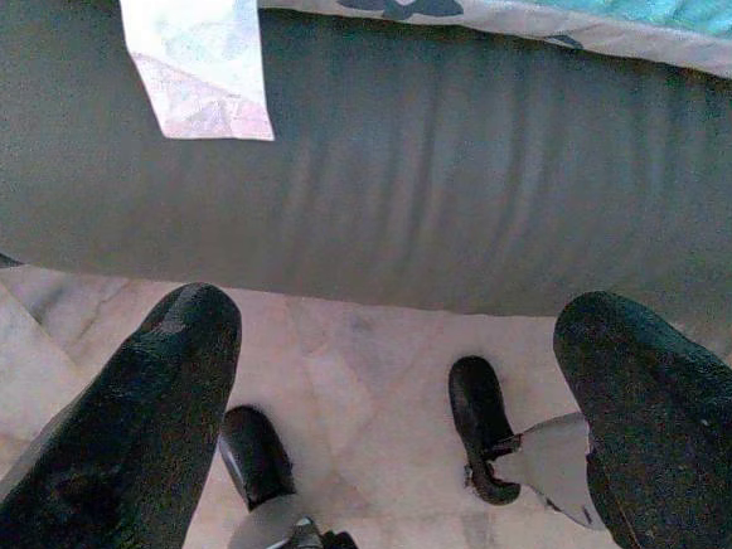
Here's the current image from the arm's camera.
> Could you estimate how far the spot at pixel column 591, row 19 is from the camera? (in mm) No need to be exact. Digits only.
198
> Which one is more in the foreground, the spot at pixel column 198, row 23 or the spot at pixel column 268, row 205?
spot at pixel column 198, row 23
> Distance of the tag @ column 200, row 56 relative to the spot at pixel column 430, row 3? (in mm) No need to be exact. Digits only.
87
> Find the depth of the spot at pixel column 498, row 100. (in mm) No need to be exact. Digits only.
232
